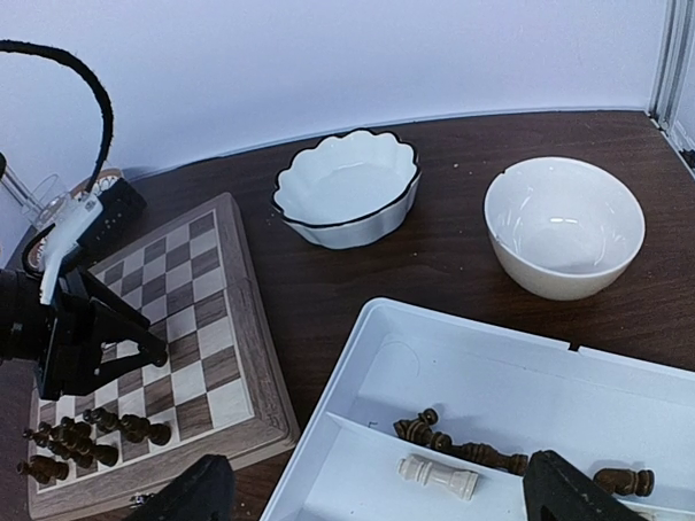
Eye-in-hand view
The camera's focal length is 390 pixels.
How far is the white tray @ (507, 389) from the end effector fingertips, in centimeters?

Roughly 17.2 cm

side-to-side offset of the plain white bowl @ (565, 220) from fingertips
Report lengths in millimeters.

154 mm to the right

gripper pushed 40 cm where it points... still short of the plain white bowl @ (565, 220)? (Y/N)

N

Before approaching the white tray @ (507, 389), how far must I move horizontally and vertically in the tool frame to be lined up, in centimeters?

8.6 cm to the right, 8.0 cm down

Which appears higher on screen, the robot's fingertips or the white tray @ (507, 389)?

The white tray @ (507, 389)

